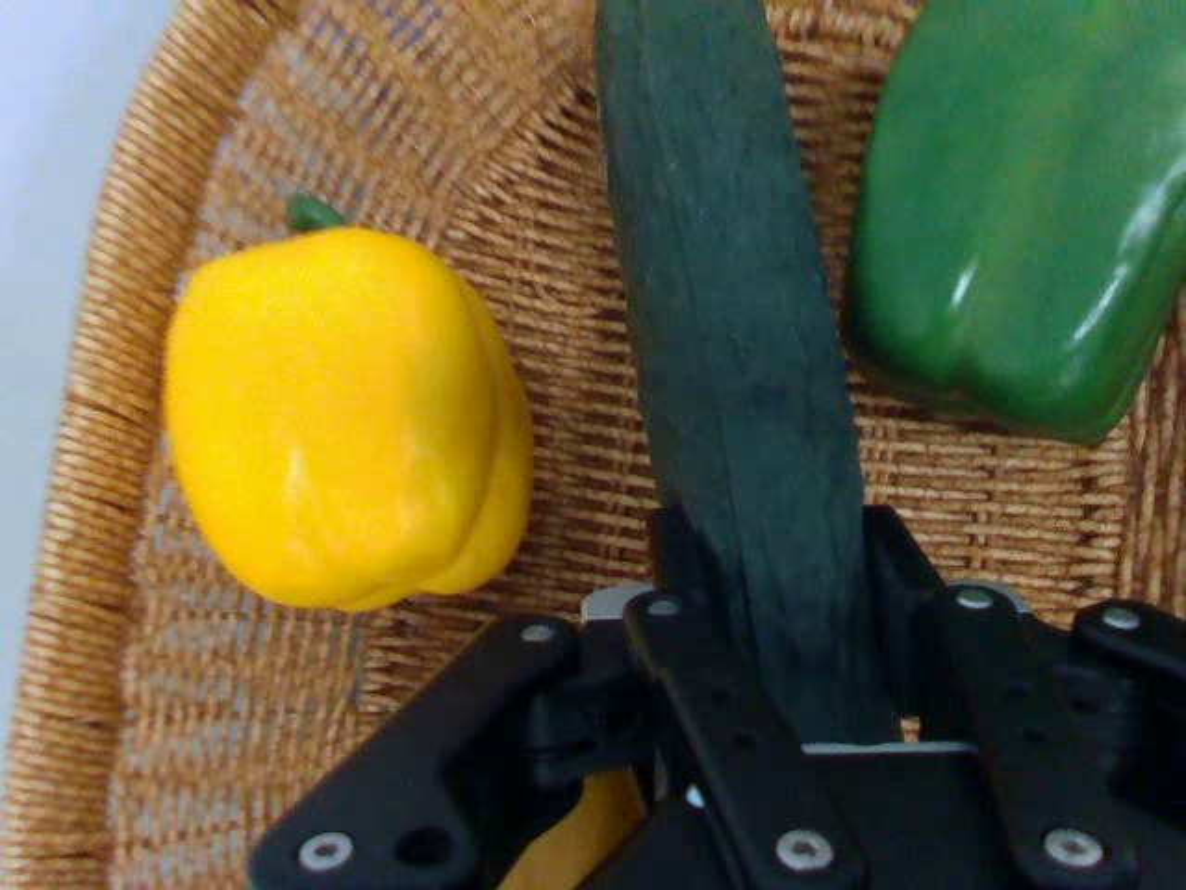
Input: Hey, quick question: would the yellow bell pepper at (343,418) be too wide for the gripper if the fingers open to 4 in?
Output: No.
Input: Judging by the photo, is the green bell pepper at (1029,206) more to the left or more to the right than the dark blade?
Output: right
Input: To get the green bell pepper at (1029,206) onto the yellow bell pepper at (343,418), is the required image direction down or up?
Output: down
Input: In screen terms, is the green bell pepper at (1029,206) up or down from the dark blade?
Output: up
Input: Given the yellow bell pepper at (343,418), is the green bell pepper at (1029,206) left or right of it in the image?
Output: right
